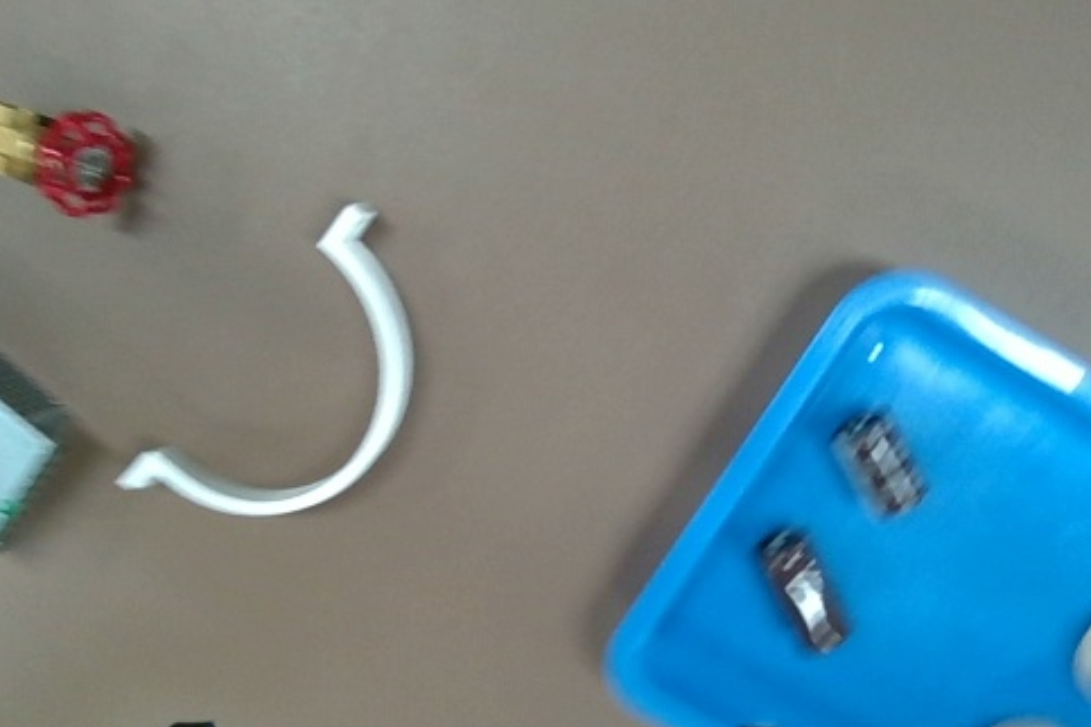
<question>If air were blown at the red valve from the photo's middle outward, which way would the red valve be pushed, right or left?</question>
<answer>left</answer>
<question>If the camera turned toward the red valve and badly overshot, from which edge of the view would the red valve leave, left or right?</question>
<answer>right</answer>
